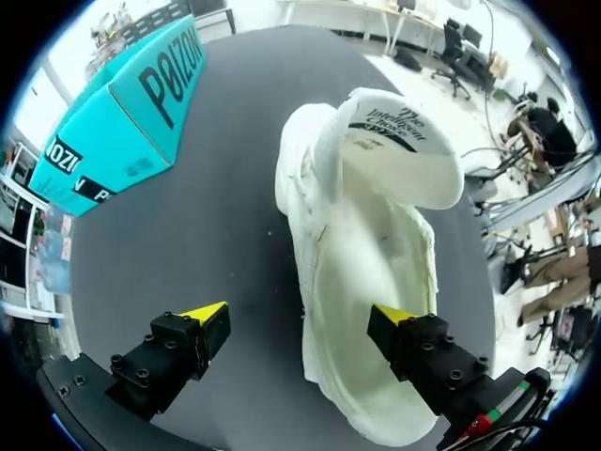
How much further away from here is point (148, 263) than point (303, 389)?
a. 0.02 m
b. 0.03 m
b
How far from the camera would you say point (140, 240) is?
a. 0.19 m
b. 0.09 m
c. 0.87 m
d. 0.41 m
a
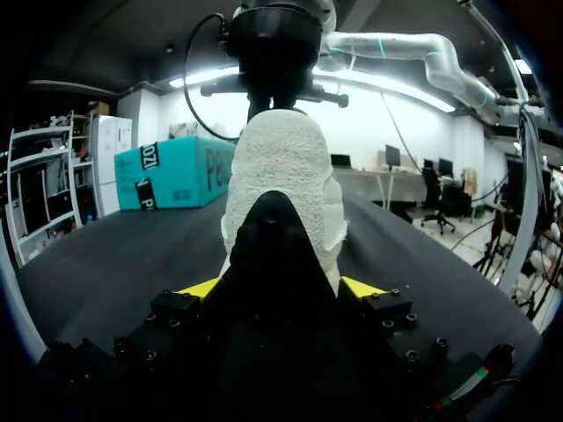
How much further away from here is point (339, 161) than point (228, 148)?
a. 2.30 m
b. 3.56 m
a
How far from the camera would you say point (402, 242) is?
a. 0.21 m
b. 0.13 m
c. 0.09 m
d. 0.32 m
a
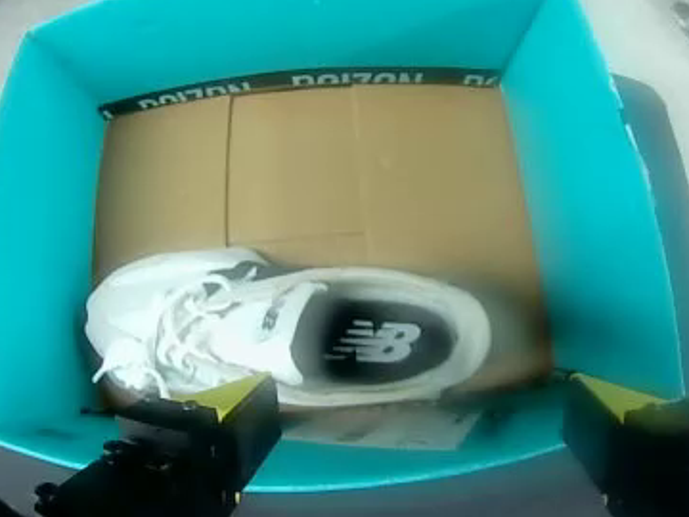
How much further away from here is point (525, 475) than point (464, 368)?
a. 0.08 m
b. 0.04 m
a
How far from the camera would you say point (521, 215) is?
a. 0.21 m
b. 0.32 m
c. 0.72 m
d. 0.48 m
b
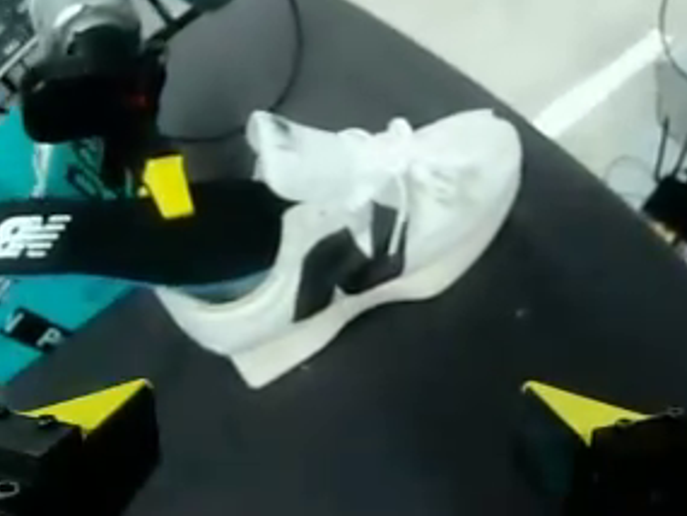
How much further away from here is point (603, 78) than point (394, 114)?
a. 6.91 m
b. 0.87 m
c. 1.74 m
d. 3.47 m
b
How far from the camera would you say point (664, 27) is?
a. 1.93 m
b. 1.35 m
b
